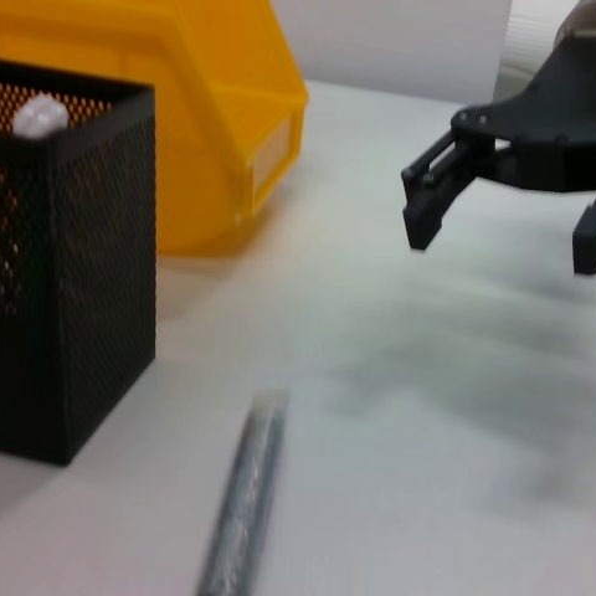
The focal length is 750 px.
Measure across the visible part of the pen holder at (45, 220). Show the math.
Actual size ≈ 13.5 cm
Opposite edges: (46, 70), (46, 461)
Apparent size = 461 − 70 = 391 px
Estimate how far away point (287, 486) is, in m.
0.255
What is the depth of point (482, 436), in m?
0.290
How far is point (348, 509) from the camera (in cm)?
24.8
